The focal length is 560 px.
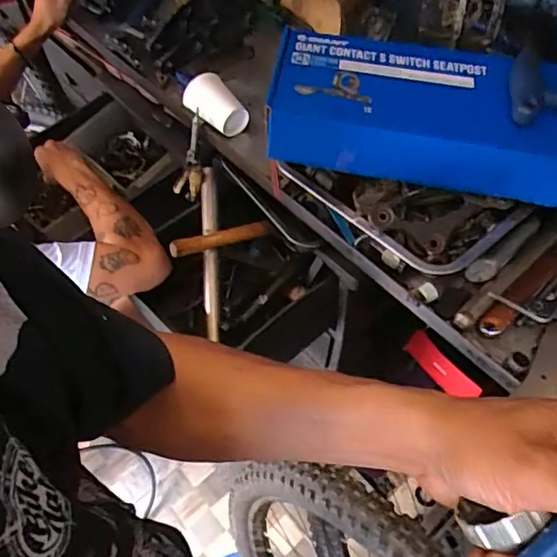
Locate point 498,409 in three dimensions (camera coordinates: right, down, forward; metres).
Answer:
(0.114, 0.067, 0.296)

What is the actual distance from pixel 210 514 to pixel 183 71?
0.990 m

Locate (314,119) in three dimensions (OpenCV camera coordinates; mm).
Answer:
(38, -169, 588)

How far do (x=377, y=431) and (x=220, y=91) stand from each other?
25.99 inches

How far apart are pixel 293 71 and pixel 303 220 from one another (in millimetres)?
224

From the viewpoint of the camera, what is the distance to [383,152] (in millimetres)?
596

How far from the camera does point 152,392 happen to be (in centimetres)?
38.3

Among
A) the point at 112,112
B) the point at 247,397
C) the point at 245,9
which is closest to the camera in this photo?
the point at 247,397

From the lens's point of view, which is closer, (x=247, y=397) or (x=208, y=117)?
(x=247, y=397)

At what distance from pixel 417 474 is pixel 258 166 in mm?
583

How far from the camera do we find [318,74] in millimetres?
631

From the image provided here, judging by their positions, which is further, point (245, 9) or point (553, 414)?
point (245, 9)

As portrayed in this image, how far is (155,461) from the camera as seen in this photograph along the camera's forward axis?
138.3cm

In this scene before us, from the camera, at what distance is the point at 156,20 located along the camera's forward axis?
3.048 ft

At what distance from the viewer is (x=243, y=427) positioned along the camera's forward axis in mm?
370

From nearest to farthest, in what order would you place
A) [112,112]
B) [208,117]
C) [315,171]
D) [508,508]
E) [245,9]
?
[508,508]
[315,171]
[208,117]
[245,9]
[112,112]

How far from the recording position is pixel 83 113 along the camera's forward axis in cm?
122.1

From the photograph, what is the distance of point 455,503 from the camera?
1.034ft

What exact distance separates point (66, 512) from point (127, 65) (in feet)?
2.764

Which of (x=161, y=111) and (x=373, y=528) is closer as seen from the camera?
(x=373, y=528)

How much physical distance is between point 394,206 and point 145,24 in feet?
1.953

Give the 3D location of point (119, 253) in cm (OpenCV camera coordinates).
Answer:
(-24.5, -3.8, 85.8)

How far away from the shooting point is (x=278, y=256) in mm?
1011
